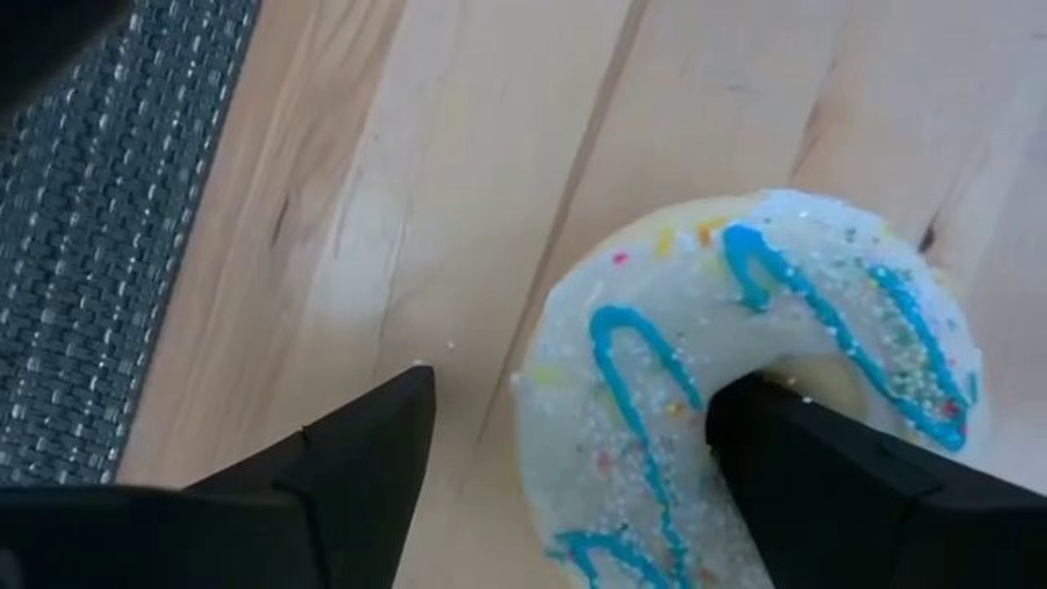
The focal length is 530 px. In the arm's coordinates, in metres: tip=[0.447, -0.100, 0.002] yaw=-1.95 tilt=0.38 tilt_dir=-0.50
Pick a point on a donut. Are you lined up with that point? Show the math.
Donut: pixel (764, 283)
Going straight down, the gripper lands at: (576, 392)
Error right in the image: about 0.023 m
Error up in the image: about 0.020 m
Image right, in the arm's axes = (cos(yaw), sin(yaw)) = (cos(-1.95), sin(-1.95)) = (-0.370, -0.929)
Image up, in the arm's axes = (-sin(yaw), cos(yaw)) = (0.929, -0.370)
Move = error right * image right + error up * image up = 0.023 * (-0.370, -0.929) + 0.020 * (0.929, -0.370) = (0.010, -0.029) m
New position = tip + move = (0.447, -0.100) + (0.010, -0.029) = (0.457, -0.129) m
Length of the move = sqrt(0.010^2 + (-0.029)^2) = 0.031 m
Lined up (within 0.02 m)? 0.031 >= 0.02, so no
